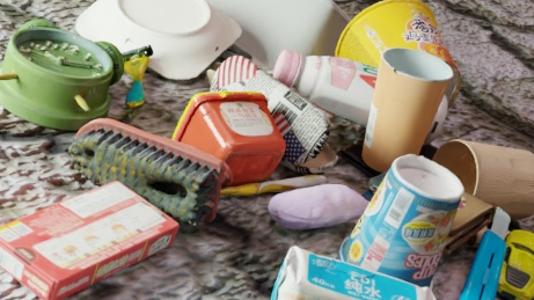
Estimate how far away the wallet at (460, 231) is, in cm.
108.4
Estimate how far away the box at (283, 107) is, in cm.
111.6
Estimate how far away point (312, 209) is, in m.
1.014
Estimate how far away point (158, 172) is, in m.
0.927
